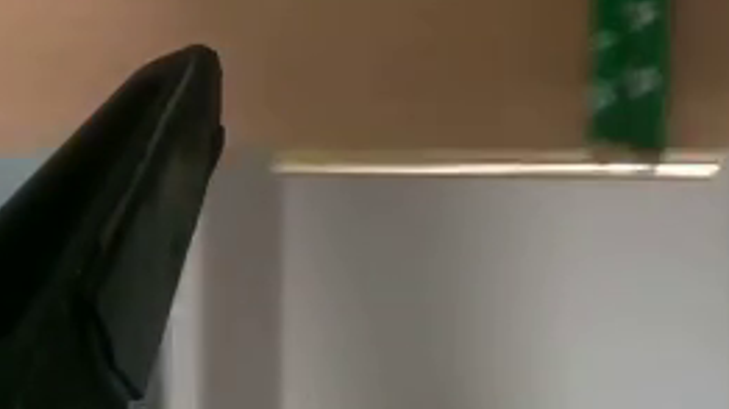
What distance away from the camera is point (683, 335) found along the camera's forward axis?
598 millimetres

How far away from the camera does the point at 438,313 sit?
0.636m

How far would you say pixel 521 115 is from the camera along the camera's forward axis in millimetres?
189

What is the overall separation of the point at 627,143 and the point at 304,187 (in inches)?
18.63

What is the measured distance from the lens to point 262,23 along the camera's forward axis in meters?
0.197

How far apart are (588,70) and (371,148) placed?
0.049 meters

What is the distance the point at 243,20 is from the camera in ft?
0.649

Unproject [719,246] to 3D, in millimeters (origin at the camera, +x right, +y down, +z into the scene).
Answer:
(236, 29, 583)

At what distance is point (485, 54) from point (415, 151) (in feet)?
0.084

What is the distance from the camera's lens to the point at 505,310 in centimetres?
62.6

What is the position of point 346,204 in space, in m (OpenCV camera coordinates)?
(-0.010, -0.001, 0.635)

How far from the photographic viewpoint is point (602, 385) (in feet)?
2.022

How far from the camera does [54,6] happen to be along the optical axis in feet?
0.676

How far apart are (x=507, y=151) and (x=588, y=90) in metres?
0.021

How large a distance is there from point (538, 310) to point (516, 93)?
451 mm

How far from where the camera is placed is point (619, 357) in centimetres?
61.1

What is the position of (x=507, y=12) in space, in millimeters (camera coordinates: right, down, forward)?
(30, -40, 186)
